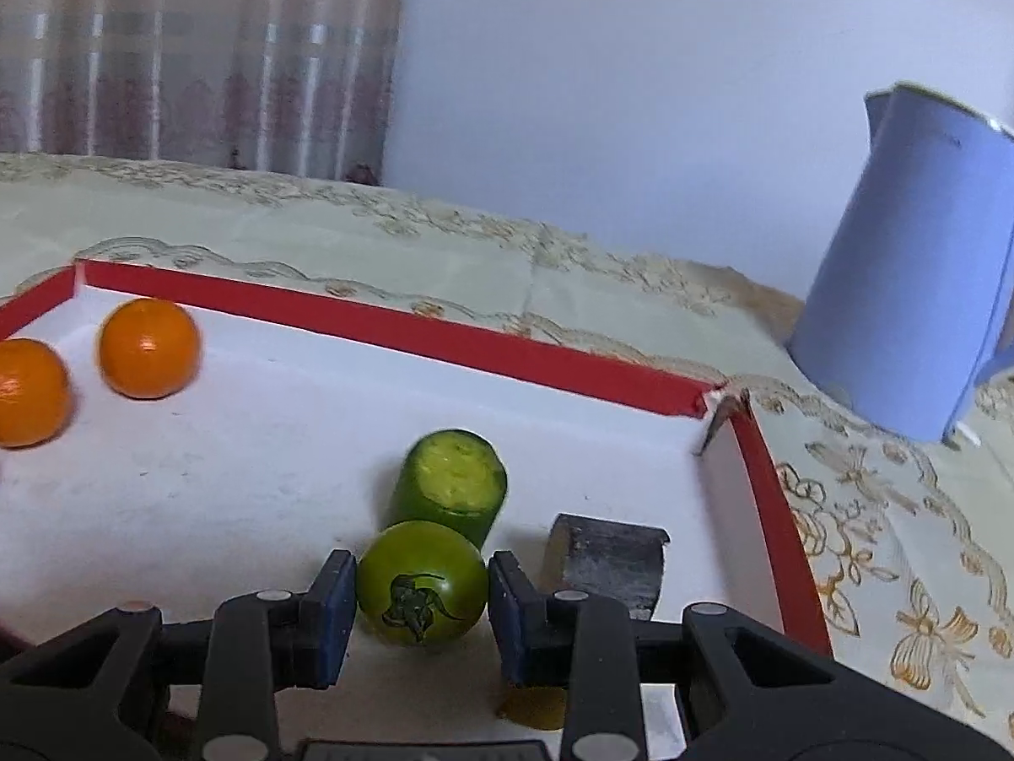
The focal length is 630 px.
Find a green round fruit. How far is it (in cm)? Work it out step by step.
Location: (419, 578)
Opposite edges: (422, 520), (422, 643)
Size in the image = 643 - 520 = 123 px
Physical size ~ 2.8 cm
Depth = focal length * physical size / size in the image = 630 * 2.8 / 123 = 14.3 cm
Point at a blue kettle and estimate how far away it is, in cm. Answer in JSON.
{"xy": [898, 335], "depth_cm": 32.4}
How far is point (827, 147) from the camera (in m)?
0.764
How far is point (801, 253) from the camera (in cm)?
86.4
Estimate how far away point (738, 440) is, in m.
0.236
